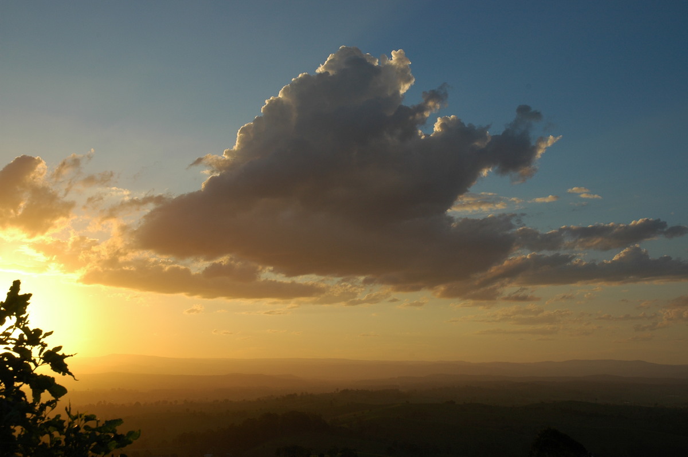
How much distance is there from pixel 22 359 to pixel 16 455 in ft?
5.26

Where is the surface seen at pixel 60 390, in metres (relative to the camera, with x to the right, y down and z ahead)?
(-4.24, 2.42, 7.52)

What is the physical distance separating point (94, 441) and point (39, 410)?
3.40ft

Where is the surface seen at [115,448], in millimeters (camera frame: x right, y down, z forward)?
(-3835, 3700, 8430)

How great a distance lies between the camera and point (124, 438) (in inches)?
337

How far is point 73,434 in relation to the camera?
850cm

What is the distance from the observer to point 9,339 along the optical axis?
800 cm

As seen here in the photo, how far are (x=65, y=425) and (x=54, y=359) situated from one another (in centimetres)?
156

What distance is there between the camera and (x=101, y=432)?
8500 millimetres

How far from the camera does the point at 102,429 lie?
332 inches

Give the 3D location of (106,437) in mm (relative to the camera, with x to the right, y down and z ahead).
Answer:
(-4040, 3553, 8539)

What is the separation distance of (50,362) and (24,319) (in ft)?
2.81

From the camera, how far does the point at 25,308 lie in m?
8.12

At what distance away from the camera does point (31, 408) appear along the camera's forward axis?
8.02 metres

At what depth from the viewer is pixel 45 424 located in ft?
27.3

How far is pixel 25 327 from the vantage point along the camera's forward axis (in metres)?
8.03
